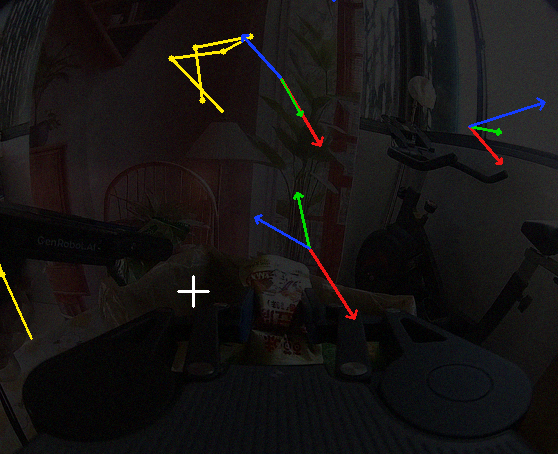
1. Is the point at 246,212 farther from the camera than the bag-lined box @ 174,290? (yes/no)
yes
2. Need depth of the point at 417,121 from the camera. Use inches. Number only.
47.8
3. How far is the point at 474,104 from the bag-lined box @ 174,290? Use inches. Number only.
55.8
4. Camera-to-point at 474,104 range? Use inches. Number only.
34.9
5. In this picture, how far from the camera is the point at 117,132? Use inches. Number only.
24.8
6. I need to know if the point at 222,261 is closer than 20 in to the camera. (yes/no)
yes
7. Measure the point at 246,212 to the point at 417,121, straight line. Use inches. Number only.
43.7
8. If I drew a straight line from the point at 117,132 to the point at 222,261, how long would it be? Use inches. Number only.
23.6
